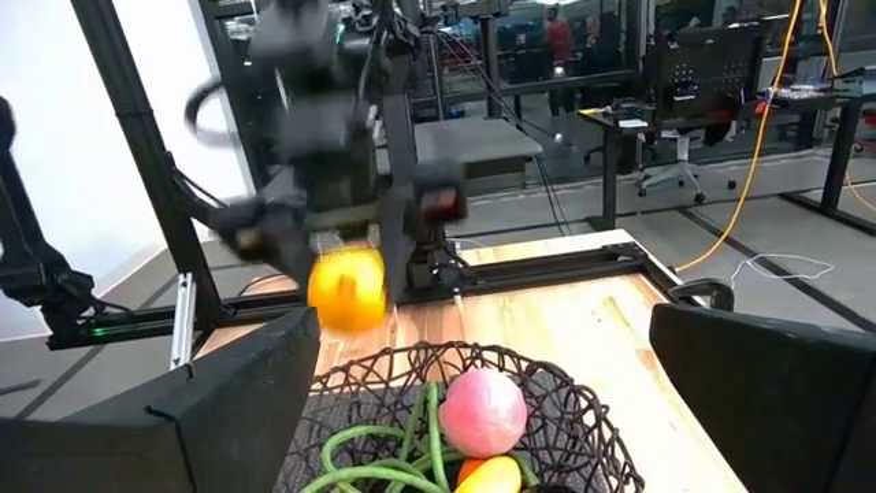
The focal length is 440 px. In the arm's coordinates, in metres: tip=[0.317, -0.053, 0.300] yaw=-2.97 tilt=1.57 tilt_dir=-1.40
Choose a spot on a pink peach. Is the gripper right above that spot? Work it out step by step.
Pink peach: at (482, 412)
Spot straight below the gripper: below the picture
Error right in the picture ~ -0.002 m
Error up in the picture ~ 0.197 m
Picture right, in the arm's axes = (cos(yaw), sin(yaw)) = (cos(-2.97), sin(-2.97)) = (-0.985, -0.171)
Picture up, in the arm's axes = (-sin(yaw), cos(yaw)) = (0.171, -0.985)
Move = error right * picture right + error up * picture up = -0.002 * (-0.985, -0.171) + 0.197 * (0.171, -0.985) = (0.036, -0.194) m
New position = tip + move = (0.317, -0.053) + (0.036, -0.194) = (0.353, -0.247) m
Length of the move = sqrt(0.036**2 + (-0.194)**2) = 0.197 m
Lined up (within 0.02 m)? 0.197 >= 0.02, so no
